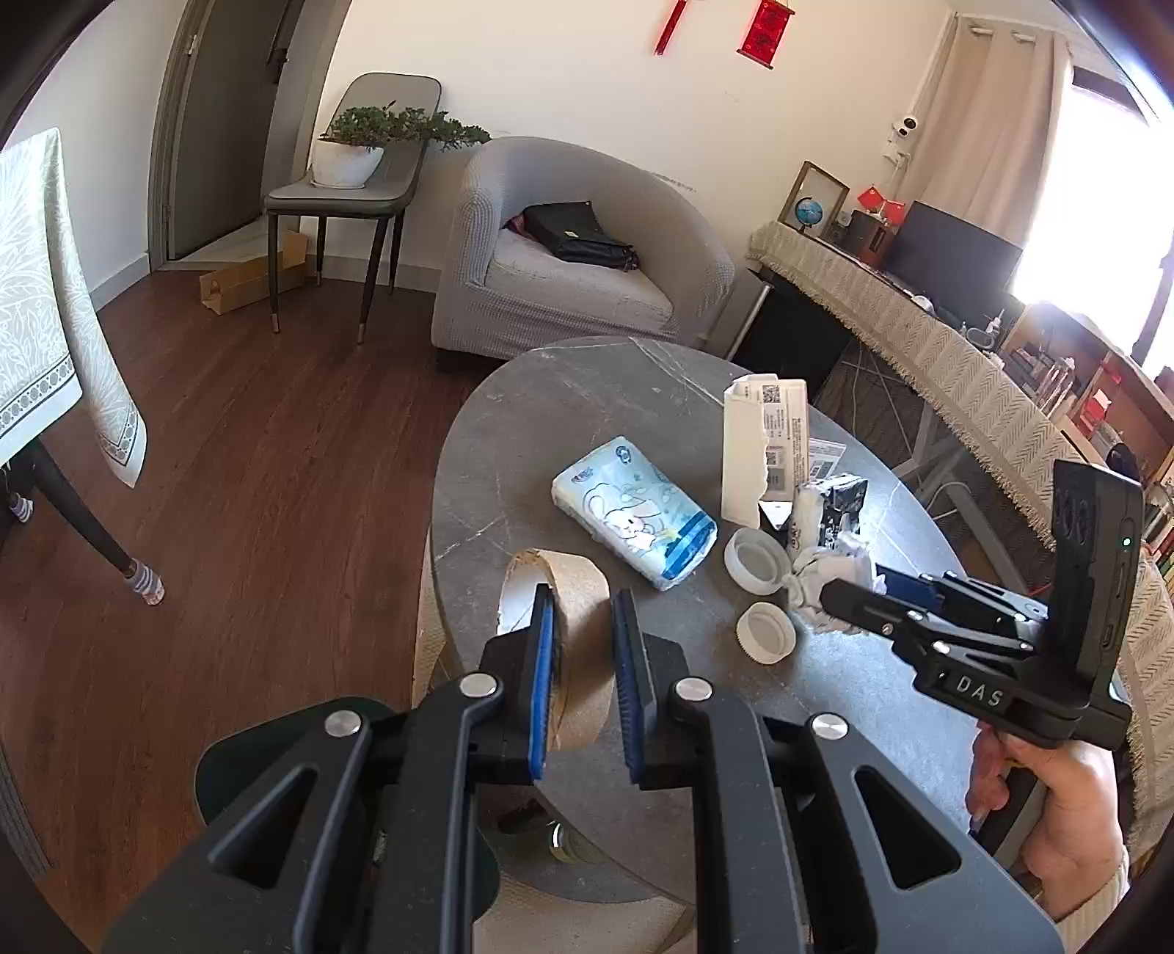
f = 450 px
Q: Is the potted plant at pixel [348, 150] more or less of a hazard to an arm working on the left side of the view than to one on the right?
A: more
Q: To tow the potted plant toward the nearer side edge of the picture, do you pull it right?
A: no
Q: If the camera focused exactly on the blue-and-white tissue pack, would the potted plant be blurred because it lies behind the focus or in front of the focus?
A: behind the focus
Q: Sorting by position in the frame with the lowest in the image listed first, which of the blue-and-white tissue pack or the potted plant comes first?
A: the blue-and-white tissue pack
